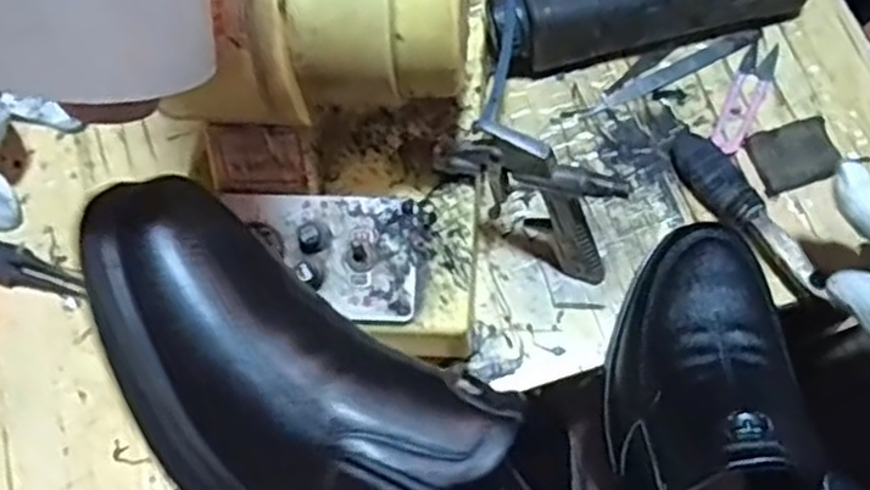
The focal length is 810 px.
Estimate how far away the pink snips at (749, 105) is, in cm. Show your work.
Edges: (774, 44), (723, 151)
Physical size across the view ≈ 8.1 cm
Apparent size = √((774 - 723)² + (151 - 44)²) = 119 px
Depth = focal length × physical size / apparent size = 810 × 8.1 / 119 = 55.1 cm
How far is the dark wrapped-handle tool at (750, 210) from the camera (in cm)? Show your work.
Edges: (675, 131), (814, 300)
Physical size across the view ≈ 13.8 cm
Apparent size = √((814 - 675)² + (300 - 131)²) = 219 px
Depth = focal length × physical size / apparent size = 810 × 13.8 / 219 = 51.0 cm
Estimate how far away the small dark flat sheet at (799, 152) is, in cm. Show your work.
Edges: (754, 169), (833, 143)
Physical size across the view ≈ 5.5 cm
Apparent size = √((833 - 754)² + (169 - 143)²) = 83 px
Depth = focal length × physical size / apparent size = 810 × 5.5 / 83 = 53.7 cm
